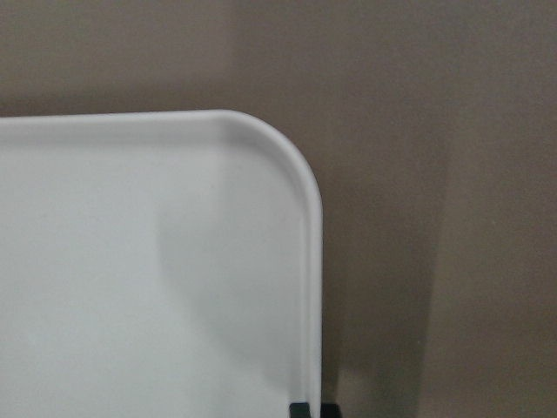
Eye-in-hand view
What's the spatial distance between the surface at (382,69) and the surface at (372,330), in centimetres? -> 9.7 cm
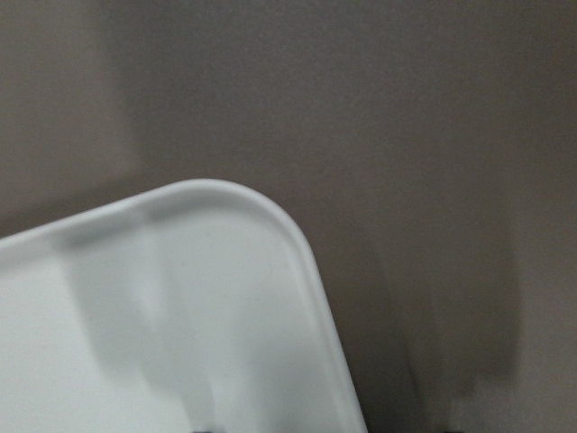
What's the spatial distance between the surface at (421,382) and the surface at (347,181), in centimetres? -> 7.7 cm
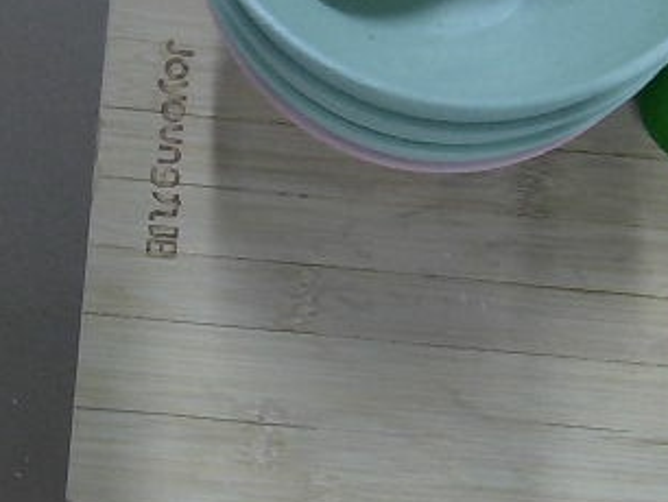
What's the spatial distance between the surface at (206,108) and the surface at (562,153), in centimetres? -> 11.6 cm
